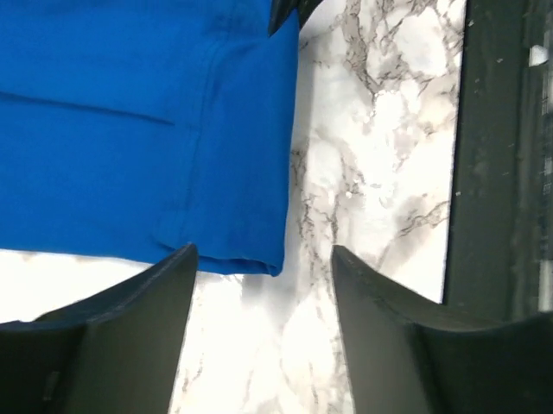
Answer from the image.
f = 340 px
[INFO] the spot at (253, 266) z-depth (inches): 8.3
[INFO] the spot at (441, 147) depth from viewpoint (inches): 9.7
[INFO] camera depth of the spot at (317, 180) (inches): 9.7
[INFO] the spot at (448, 90) observed depth (inches): 10.0
[INFO] the spot at (343, 384) distance to camera (inches): 8.8
[INFO] the spot at (205, 324) range from camera (inches): 9.2
[INFO] sensor-to-spot at (439, 235) distance (inches): 9.3
[INFO] the spot at (439, 235) distance from the spot at (343, 384) (inches): 4.8
